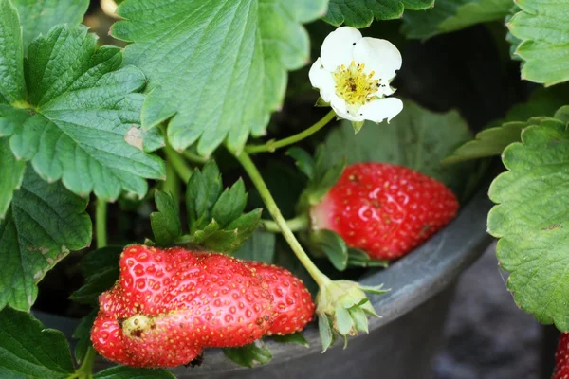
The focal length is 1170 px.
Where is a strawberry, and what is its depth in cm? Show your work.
Position in the image: (193, 306)
Endpoints: (97, 317), (309, 295)
Size in the image = √((309 − 97)² + (317 − 295)²) = 213 px
Actual size ≈ 4.9 cm
Distance from the camera = focal length × actual size / size in the image = 1170 × 4.9 / 213 = 26.9 cm
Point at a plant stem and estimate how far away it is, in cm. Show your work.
Position in the image: (281, 220)
Endpoints: (240, 153), (322, 286)
Size in the image = √((322 − 240)² + (286 − 153)²) = 156 px
Actual size ≈ 3.8 cm
Distance from the camera = focal length × actual size / size in the image = 1170 × 3.8 / 156 = 28.5 cm
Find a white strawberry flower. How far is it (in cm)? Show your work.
Position in the image: (357, 76)
Endpoints: (331, 32), (387, 121)
Size in the image = √((387 − 331)² + (121 − 32)²) = 105 px
Actual size ≈ 2.5 cm
Distance from the camera = focal length × actual size / size in the image = 1170 × 2.5 / 105 = 27.9 cm
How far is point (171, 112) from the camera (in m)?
0.26
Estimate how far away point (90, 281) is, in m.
0.28
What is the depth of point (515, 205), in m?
0.28
